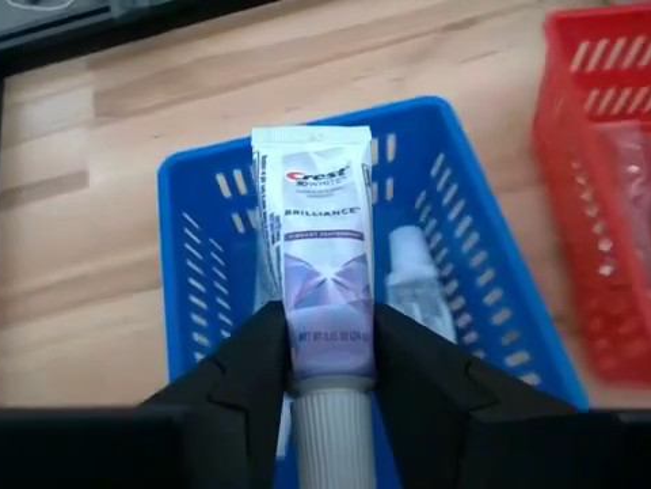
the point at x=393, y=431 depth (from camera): 8.8 centimeters
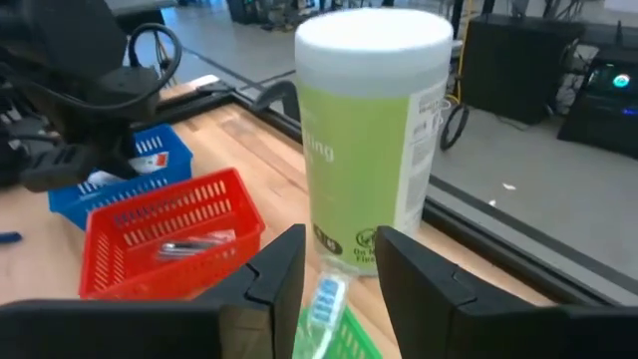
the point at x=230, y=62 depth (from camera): 343.6 centimeters
